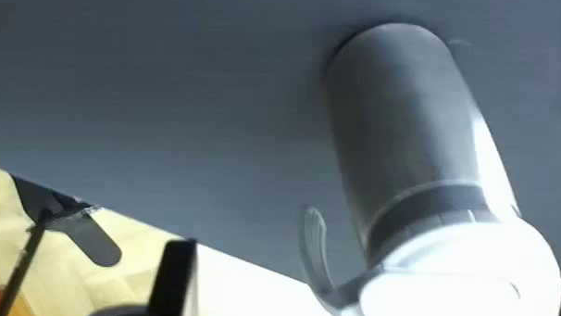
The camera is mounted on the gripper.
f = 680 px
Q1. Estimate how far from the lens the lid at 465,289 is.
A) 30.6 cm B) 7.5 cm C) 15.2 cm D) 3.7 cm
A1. A)

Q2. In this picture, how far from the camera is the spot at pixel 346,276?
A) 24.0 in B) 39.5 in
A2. A)

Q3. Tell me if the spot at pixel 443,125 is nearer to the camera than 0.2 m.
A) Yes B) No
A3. B)

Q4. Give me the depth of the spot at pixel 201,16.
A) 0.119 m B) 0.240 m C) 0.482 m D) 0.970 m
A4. C)

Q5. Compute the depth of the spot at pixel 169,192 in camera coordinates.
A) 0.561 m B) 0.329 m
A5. A)

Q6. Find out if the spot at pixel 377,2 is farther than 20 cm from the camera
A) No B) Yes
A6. B)

